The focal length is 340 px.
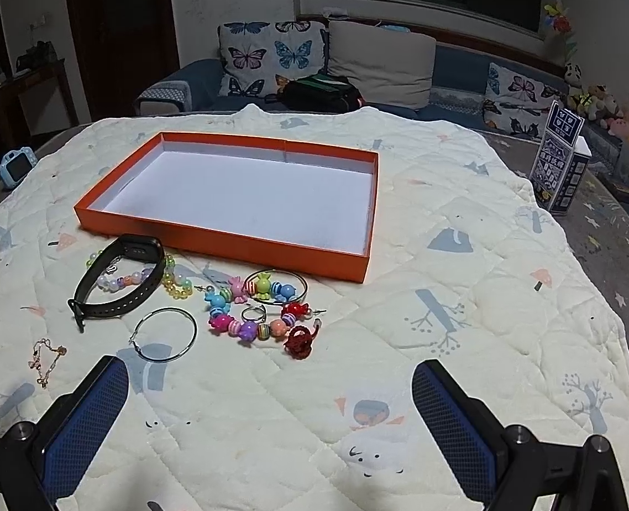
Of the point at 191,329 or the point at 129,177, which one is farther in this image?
the point at 129,177

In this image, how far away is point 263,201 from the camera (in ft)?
1.168

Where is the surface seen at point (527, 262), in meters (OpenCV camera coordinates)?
(0.216, 0.006, 0.294)

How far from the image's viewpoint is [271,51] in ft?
5.364

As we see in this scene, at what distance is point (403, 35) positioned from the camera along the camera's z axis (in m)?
1.593

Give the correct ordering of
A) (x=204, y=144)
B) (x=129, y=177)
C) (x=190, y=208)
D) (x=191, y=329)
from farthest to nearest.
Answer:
1. (x=204, y=144)
2. (x=129, y=177)
3. (x=190, y=208)
4. (x=191, y=329)

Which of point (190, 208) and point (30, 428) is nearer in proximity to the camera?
point (30, 428)

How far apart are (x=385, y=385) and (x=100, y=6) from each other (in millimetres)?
2794

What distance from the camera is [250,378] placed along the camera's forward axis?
8.11 inches

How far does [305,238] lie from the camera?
1.034ft

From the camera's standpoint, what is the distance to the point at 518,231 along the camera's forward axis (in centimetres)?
32.8

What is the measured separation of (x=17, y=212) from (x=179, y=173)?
253mm

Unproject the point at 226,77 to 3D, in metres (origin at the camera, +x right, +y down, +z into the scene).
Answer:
(-0.479, -1.035, 1.720)

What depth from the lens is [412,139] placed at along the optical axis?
0.492 m

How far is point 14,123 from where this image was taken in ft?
6.383

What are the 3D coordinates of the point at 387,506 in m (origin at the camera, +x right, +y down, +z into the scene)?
(0.045, 0.136, 0.146)

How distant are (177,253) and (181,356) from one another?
0.374ft

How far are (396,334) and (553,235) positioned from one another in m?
0.252

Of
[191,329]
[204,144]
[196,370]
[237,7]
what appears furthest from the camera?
[237,7]

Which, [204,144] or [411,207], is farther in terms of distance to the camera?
[204,144]

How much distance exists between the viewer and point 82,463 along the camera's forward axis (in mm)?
62

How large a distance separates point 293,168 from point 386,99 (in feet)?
5.143

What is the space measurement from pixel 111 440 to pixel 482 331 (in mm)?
271
